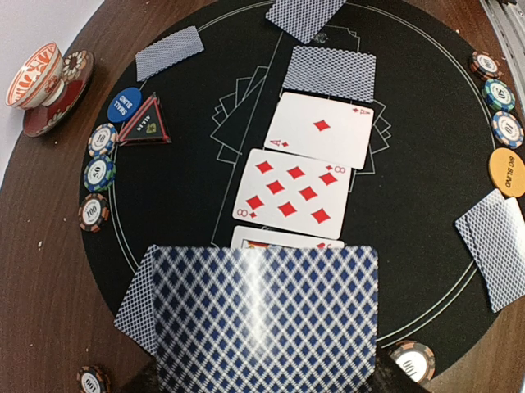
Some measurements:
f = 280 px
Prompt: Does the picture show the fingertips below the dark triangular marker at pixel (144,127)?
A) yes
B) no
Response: A

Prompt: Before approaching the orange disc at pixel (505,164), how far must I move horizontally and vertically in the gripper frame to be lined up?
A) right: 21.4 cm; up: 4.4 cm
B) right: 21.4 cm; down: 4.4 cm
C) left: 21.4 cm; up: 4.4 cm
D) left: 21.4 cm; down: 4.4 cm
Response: A

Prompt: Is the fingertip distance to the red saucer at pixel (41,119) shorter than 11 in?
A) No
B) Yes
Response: A

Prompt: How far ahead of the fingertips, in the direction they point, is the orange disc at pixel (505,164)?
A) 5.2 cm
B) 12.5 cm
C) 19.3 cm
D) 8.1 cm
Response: B

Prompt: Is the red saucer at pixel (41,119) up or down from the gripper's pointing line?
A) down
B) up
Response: B

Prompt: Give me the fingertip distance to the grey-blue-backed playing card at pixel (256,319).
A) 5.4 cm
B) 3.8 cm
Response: B

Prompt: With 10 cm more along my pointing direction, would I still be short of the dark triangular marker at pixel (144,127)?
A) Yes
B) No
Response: A

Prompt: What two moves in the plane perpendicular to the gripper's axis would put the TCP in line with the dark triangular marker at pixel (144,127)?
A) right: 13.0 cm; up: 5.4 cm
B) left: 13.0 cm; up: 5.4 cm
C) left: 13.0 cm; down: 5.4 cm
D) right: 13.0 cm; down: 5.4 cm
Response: B

